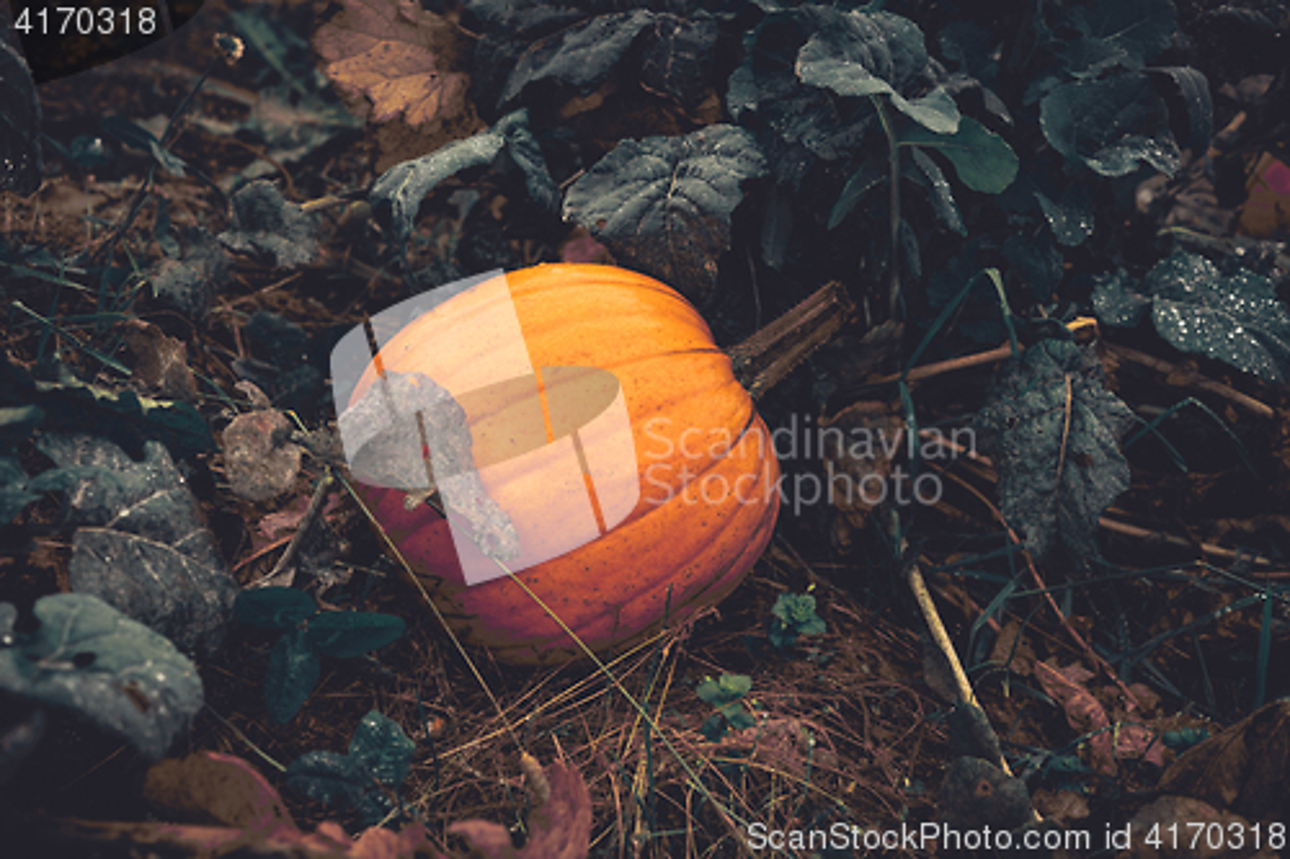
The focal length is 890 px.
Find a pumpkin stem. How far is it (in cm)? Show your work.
Pixel: (790, 339)
Edge pixels: (739, 380), (844, 295)
Size in the image = sqrt((844 - 739)**2 + (380 - 295)**2) = 135 px
Actual size ~ 9.0 cm
Depth = focal length * actual size / size in the image = 890 * 9.0 / 135 = 59.3 cm
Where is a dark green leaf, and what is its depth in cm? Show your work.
Pixel: (1056, 444)
Edge pixels: (1048, 341), (1064, 550)
Size in the image = sqrt((1064 - 1048)**2 + (550 - 341)**2) = 210 px
Actual size ~ 12.7 cm
Depth = focal length * actual size / size in the image = 890 * 12.7 / 210 = 53.8 cm
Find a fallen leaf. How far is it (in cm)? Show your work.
Pixel: (145, 543)
Edge pixels: (70, 437), (218, 648)
Size in the image = sqrt((218 - 70)**2 + (648 - 437)**2) = 258 px
Actual size ~ 13.3 cm
Depth = focal length * actual size / size in the image = 890 * 13.3 / 258 = 45.9 cm
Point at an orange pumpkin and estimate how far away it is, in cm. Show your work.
Pixel: (666, 473)
Edge pixels: (568, 266), (615, 643)
Size in the image = sqrt((615 - 568)**2 + (643 - 266)**2) = 380 px
Actual size ~ 22.6 cm
Depth = focal length * actual size / size in the image = 890 * 22.6 / 380 = 52.9 cm
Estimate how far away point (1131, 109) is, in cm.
57.6
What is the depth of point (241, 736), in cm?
47.6
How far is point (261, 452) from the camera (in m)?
0.535
